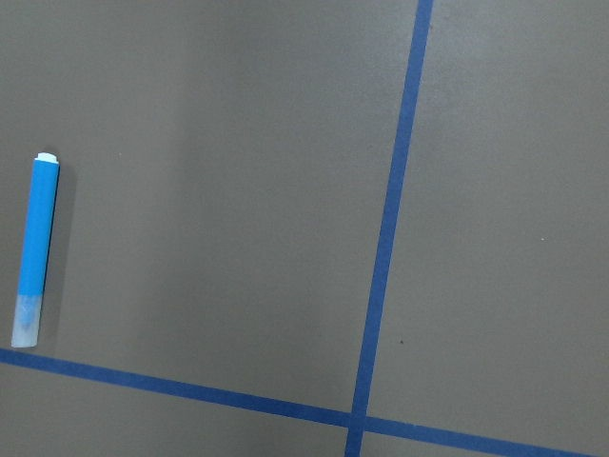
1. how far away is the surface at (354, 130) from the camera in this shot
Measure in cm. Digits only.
30.0
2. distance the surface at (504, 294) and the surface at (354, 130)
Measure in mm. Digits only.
148
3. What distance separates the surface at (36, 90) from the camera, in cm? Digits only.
31.5
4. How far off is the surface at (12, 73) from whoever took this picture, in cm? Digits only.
31.7
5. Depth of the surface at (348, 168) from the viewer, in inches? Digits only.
11.8
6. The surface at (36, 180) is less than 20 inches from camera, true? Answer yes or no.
Yes
